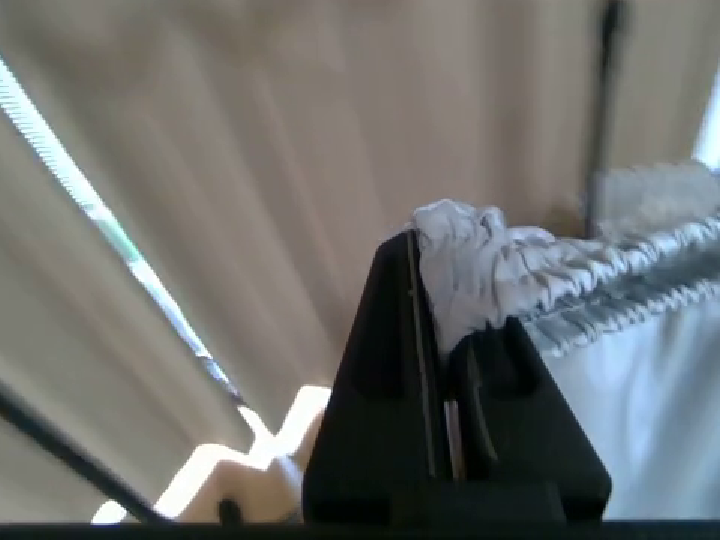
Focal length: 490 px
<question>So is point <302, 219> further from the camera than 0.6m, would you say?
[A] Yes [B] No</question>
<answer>[A]</answer>
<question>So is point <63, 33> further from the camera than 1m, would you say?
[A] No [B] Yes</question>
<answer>[A]</answer>
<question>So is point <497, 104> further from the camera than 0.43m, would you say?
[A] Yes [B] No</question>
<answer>[A]</answer>
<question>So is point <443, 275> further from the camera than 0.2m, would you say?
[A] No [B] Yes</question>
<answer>[A]</answer>
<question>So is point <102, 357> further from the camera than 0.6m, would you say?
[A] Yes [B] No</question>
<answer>[A]</answer>
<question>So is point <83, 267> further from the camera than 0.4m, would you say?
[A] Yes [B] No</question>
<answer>[A]</answer>
